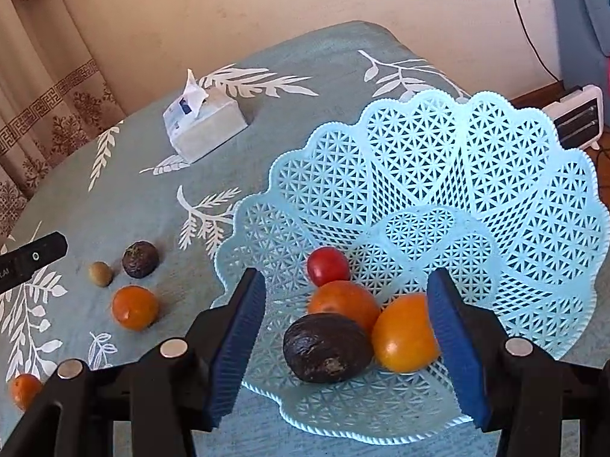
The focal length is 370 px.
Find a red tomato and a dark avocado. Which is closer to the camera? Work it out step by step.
Red tomato: at (328, 266), depth: about 22.1 cm
Dark avocado: at (324, 347), depth: about 15.2 cm
Compare the depths: 15.2 < 22.1
Answer: dark avocado
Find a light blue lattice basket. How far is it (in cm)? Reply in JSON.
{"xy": [472, 189], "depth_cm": 23.5}
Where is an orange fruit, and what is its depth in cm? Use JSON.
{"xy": [405, 345], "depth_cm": 15.8}
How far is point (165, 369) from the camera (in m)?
0.067
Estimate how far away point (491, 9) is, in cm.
120.9
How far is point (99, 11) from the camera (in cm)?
94.9
